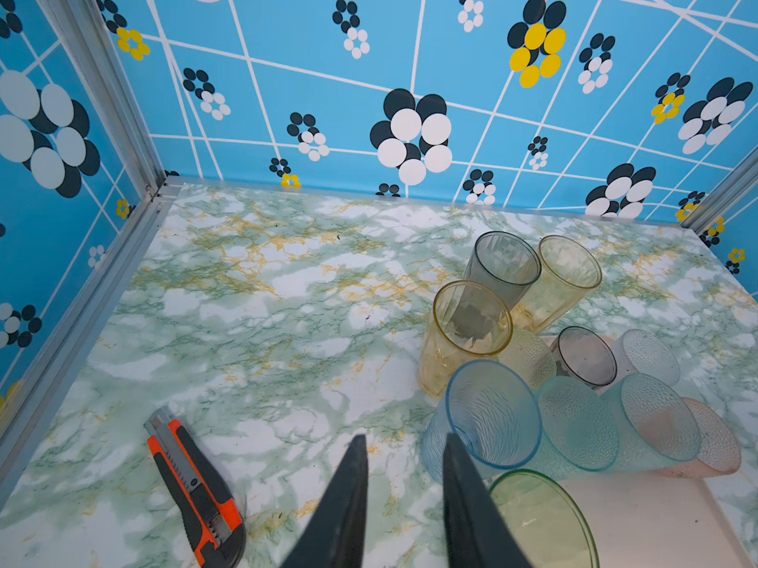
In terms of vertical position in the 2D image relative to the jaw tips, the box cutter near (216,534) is further down.
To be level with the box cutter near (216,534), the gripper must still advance 0.095 m.
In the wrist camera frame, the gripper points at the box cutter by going down.
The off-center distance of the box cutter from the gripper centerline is 0.164 m to the left.
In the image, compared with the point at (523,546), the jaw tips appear higher.
